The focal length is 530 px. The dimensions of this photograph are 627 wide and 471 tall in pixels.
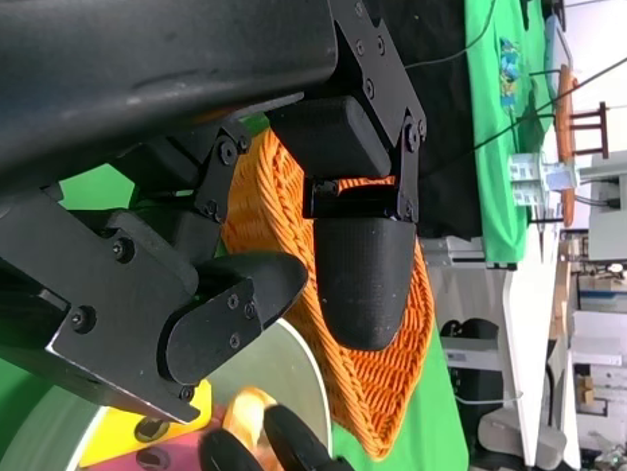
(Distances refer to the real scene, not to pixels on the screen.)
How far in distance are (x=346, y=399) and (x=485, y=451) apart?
1.730 metres

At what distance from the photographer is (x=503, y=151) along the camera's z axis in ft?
3.135

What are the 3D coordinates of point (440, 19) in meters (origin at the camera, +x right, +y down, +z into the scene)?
(0.209, -0.355, 0.840)

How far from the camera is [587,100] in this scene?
196.9 cm

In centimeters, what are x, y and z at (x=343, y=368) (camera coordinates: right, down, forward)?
(2.2, 9.4, 37.7)

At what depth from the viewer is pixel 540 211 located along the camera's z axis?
1.120 m

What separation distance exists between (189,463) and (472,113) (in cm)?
79.9

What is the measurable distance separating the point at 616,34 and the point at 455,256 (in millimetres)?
1343

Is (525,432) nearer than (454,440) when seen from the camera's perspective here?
No

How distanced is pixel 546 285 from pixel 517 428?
0.532 meters

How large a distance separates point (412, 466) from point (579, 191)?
3.795 ft

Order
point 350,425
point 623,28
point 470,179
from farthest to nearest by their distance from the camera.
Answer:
point 623,28
point 470,179
point 350,425

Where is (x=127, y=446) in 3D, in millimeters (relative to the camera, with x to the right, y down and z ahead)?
(-88, 99, 257)

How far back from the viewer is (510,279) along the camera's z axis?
110.0 centimetres

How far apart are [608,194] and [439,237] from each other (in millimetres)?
707

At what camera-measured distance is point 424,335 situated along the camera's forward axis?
0.541m

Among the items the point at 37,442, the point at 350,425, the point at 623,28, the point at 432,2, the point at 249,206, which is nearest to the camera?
the point at 37,442

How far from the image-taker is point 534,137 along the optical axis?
1161 millimetres

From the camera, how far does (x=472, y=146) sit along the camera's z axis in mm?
946

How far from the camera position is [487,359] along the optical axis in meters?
1.336

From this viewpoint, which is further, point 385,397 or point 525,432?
point 525,432

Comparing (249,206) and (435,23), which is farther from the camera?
(435,23)

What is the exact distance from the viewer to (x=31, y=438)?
0.216 metres
